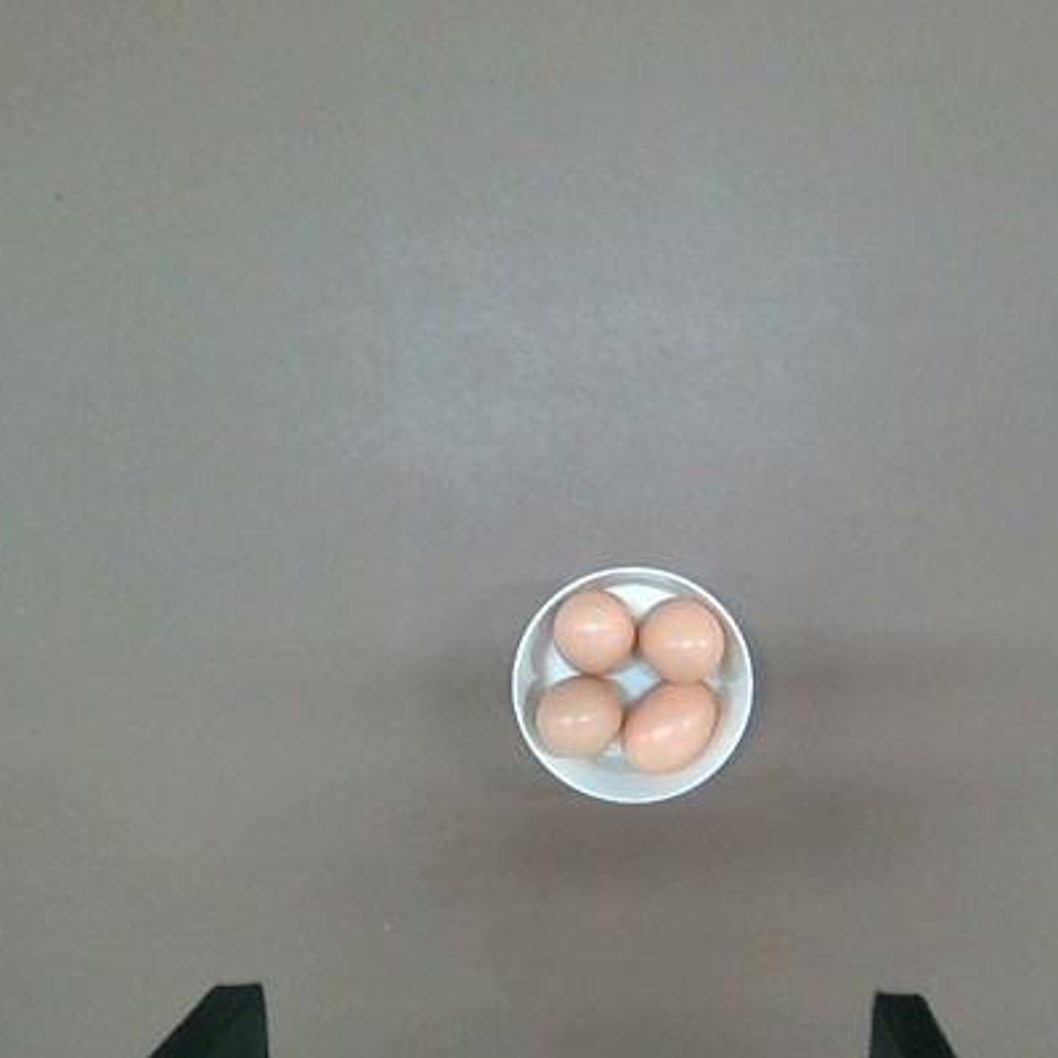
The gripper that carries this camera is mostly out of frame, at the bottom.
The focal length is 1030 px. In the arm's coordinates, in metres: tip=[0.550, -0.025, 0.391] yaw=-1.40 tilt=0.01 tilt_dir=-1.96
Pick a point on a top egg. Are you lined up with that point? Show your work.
Top egg: pixel (595, 624)
Spot straight below the gripper: (609, 673)
Gap right in the image ~ -0.007 m
Gap up in the image ~ 0.027 m
Image right, in the arm's axes = (cos(yaw), sin(yaw)) = (cos(-1.40), sin(-1.40)) = (0.170, -0.985)
Image up, in the arm's axes = (-sin(yaw), cos(yaw)) = (0.985, 0.170)
Move = gap right * image right + gap up * image up = -0.007 * (0.170, -0.985) + 0.027 * (0.985, 0.170) = (0.025, 0.011) m
Goal = tip + move = (0.550, -0.025) + (0.025, 0.011) = (0.575, -0.014) m
Length of the move = sqrt(0.025**2 + 0.011**2) = 0.027 m
Lined up (within 0.02 m)? 0.027 >= 0.02, so no
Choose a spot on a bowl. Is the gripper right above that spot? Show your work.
Bowl: pixel (605, 775)
Spot straight below the gripper: (609, 673)
Gap right in the image ~ -0.003 m
Gap up in the image ~ -0.054 m
Image right, in the arm's axes = (cos(yaw), sin(yaw)) = (cos(-1.40), sin(-1.40)) = (0.170, -0.985)
Image up, in the arm's axes = (-sin(yaw), cos(yaw)) = (0.985, 0.170)
Move = gap right * image right + gap up * image up = -0.003 * (0.170, -0.985) + (-0.054) * (0.985, 0.170) = (-0.054, -0.006) m
Goal = tip + move = (0.550, -0.025) + (-0.054, -0.006) = (0.496, -0.031) m
Length of the move = sqrt((-0.054)**2 + (-0.006)**2) = 0.054 m
Lined up (within 0.02 m)? 0.054 >= 0.02, so no
